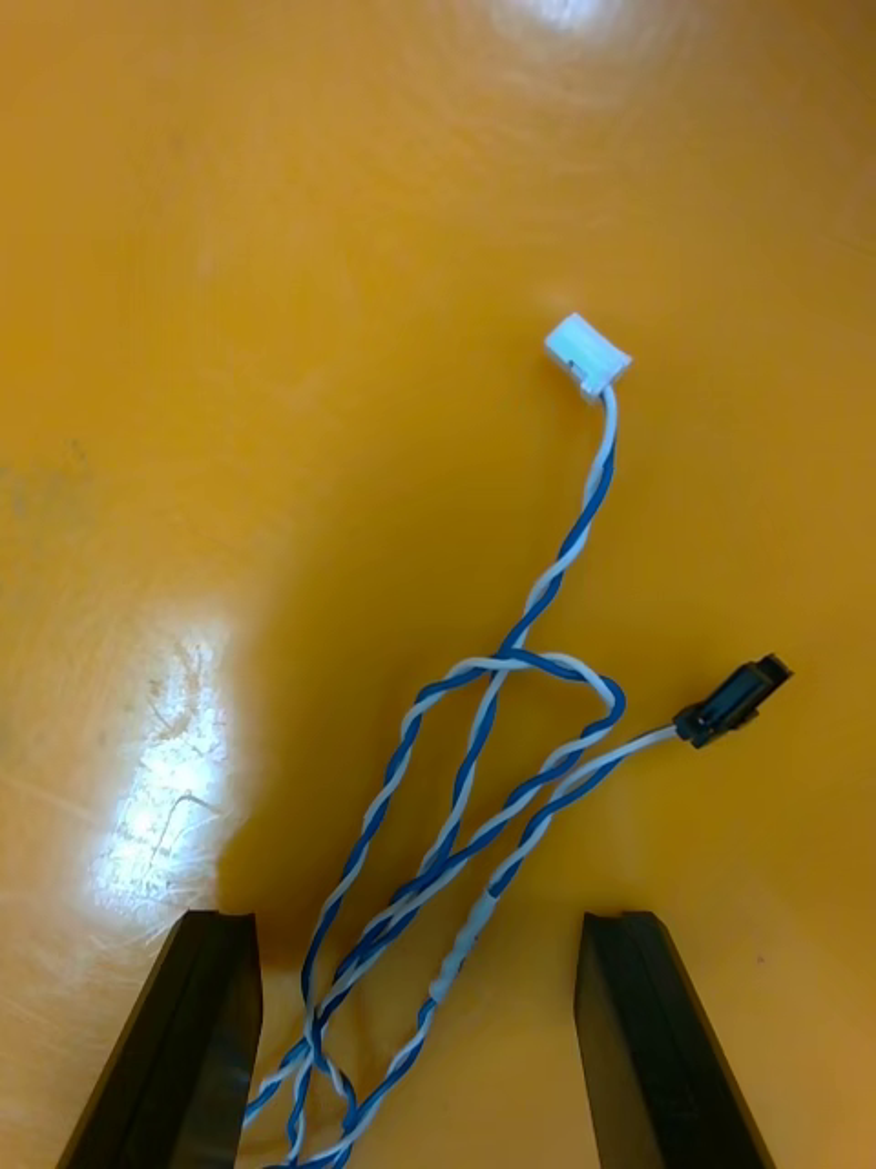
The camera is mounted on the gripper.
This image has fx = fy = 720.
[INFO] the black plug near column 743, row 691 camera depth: 80 mm
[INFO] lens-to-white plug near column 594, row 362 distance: 78 mm
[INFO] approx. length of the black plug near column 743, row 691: 14 mm
